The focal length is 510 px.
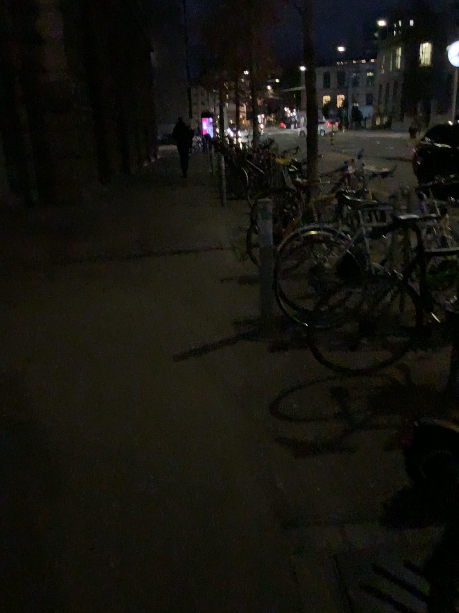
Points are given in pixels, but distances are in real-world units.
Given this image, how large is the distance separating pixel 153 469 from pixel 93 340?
1553mm

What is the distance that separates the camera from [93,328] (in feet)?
12.4

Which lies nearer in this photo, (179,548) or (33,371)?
(179,548)

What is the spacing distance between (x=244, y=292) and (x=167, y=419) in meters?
2.12

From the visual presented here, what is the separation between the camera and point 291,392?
284 centimetres

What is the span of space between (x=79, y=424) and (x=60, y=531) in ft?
2.42

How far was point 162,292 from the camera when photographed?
15.0 ft

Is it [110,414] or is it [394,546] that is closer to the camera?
[394,546]

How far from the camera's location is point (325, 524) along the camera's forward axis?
1.90 meters

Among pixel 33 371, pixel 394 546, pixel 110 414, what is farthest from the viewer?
pixel 33 371

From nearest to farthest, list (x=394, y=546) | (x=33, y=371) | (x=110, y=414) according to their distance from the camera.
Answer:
(x=394, y=546)
(x=110, y=414)
(x=33, y=371)

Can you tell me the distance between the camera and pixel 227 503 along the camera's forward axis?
6.61ft

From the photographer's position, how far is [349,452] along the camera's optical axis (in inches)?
90.7

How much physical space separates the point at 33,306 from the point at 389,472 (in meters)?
3.17

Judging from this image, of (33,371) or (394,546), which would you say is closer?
(394,546)

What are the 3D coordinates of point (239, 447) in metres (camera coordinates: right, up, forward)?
(0.05, -0.69, 2.36)

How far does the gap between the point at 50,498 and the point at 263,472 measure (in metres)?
0.88

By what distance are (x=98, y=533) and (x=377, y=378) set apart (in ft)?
5.89

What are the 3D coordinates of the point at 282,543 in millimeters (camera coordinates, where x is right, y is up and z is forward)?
(193, -874, 1818)

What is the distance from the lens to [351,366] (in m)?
3.10

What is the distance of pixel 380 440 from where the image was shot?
93.8 inches

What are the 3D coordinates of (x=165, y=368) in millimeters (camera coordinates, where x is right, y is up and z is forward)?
(-395, -428, 3148)

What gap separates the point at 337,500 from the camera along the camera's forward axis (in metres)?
2.02
